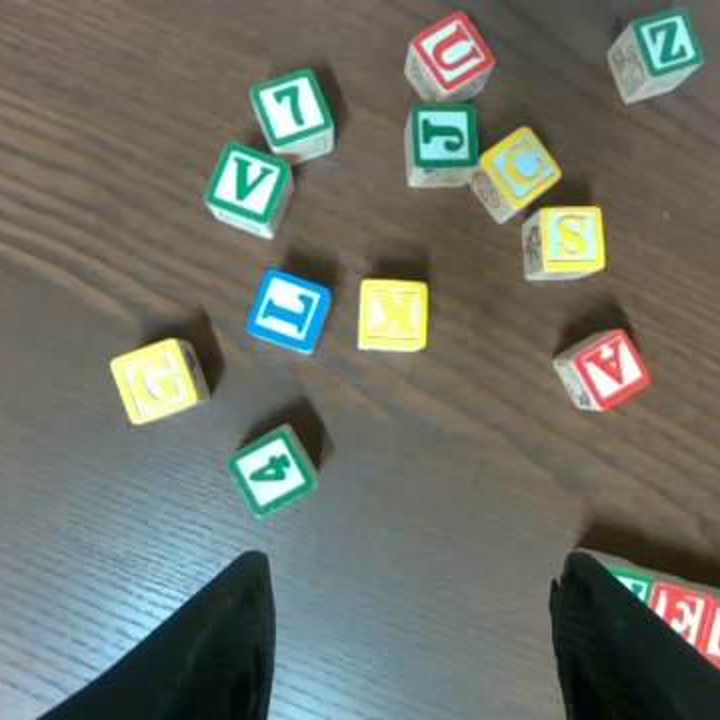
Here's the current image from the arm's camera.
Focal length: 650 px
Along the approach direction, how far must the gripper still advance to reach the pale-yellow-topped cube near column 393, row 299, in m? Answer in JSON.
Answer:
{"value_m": 0.20}
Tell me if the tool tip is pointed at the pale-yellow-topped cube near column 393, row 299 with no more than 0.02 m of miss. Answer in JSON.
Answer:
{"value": false}
